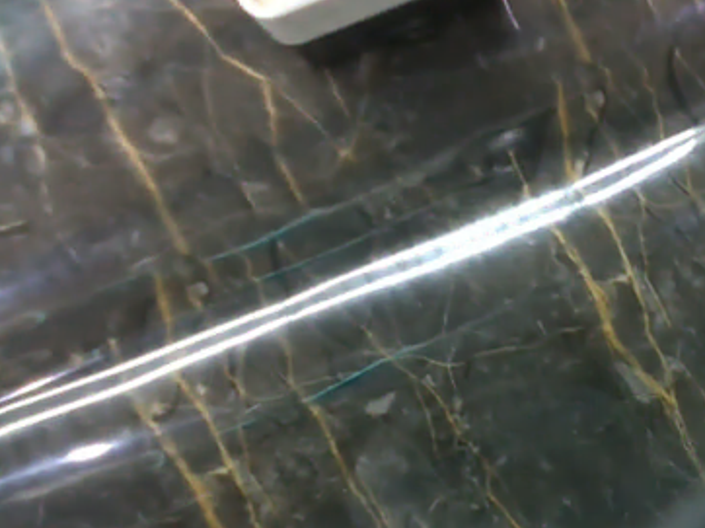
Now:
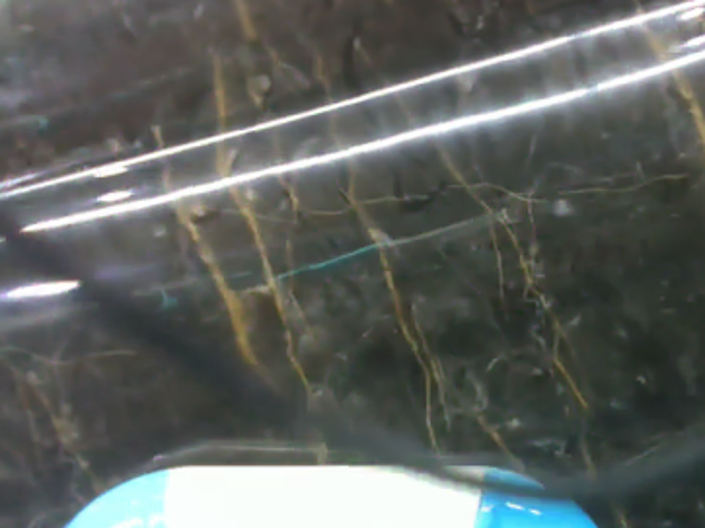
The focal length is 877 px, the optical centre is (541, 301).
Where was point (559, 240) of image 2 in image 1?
[479, 395]
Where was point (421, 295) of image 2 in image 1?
[363, 456]
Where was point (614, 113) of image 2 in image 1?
[513, 281]
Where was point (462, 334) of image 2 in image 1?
[404, 484]
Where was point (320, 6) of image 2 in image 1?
[243, 217]
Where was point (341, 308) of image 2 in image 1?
[294, 478]
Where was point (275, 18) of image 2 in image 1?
[204, 232]
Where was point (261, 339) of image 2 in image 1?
[227, 513]
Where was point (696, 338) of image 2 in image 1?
[608, 462]
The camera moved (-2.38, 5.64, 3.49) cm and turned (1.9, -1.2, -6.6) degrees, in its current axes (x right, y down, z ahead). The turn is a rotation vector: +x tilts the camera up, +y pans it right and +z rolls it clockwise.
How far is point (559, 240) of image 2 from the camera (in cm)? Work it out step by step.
Match in image 1: (479, 395)
Lens distortion: small
With the camera's turn undone = (479, 395) rotated by (-1.9, 1.2, 6.6) degrees = (485, 418)
Disparity in y = 418 - 240 = 178 px
Pixels from centre = 418 - 301 = 117 px
Depth = (focal length · move down - pixels from centre · move ahead) / disparity = (877 · 5.64 - 117 · 3.49) / 178 = (4946.28 - 408.33) / 178 = 4537.95 / 178 = 25.5 cm
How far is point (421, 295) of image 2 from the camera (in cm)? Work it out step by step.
Match in image 1: (363, 456)
Lens distortion: small
With the camera's turn undone = (363, 456) rotated by (-1.9, 1.2, 6.6) degrees = (363, 465)
Disparity in y = 465 - 295 = 170 px
Pixels from centre = 465 - 301 = 164 px
Depth = (focal length · move down - pixels from centre · move ahead) / disparity = (877 · 5.64 - 164 · 3.49) / 170 = (4946.28 - 572.36) / 170 = 4373.92 / 170 = 25.7 cm
